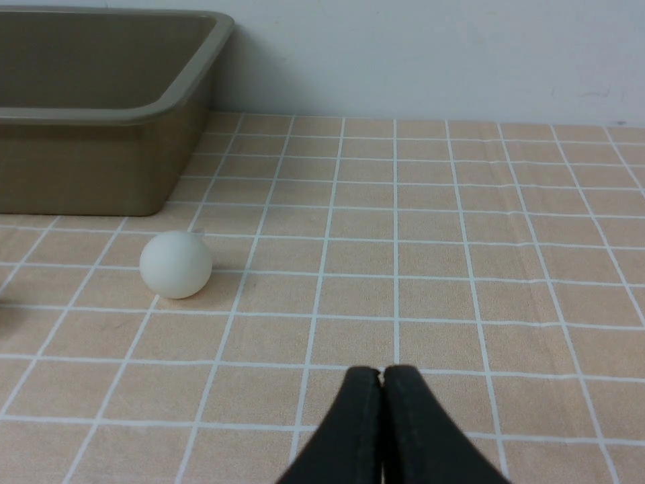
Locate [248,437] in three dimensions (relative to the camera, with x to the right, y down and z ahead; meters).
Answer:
(-0.035, 0.092, 0.288)

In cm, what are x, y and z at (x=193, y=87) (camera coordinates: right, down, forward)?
(-8.4, -10.1, 40.9)

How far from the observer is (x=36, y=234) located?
0.429 metres

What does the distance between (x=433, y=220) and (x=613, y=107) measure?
245mm

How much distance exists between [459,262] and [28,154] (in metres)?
0.283

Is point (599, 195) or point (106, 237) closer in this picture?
point (106, 237)

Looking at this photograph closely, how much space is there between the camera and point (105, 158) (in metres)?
0.399

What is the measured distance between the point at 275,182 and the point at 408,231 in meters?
0.120

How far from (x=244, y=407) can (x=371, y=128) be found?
329 millimetres

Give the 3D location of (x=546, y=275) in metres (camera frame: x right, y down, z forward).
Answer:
(0.143, 0.021, 0.382)

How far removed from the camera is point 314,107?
591 millimetres

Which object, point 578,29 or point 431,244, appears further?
point 578,29

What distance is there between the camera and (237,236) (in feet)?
1.389

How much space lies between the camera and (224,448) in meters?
0.284

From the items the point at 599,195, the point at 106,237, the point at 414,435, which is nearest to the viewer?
the point at 414,435

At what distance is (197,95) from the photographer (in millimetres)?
489

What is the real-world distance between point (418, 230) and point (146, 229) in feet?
0.621

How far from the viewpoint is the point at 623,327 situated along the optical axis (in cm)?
34.2

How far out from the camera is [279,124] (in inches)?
22.45

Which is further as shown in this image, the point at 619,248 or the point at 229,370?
the point at 619,248

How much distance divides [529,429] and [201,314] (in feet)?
0.626

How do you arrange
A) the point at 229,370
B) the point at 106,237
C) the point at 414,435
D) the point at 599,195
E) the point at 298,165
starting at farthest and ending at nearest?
1. the point at 298,165
2. the point at 599,195
3. the point at 106,237
4. the point at 229,370
5. the point at 414,435

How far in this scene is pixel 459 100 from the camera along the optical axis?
22.26 inches
